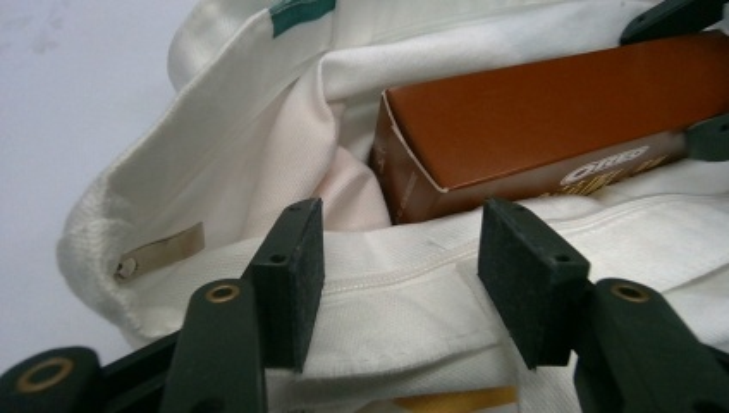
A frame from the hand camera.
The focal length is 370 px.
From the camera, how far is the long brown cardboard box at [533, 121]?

about 14.1 cm

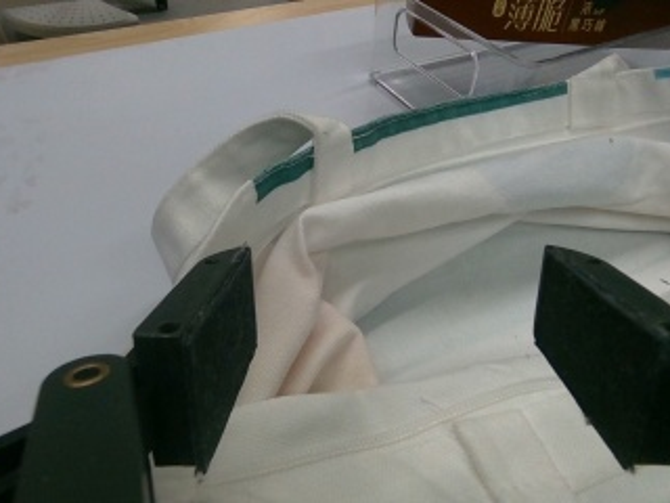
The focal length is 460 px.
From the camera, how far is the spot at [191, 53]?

about 40.0 cm

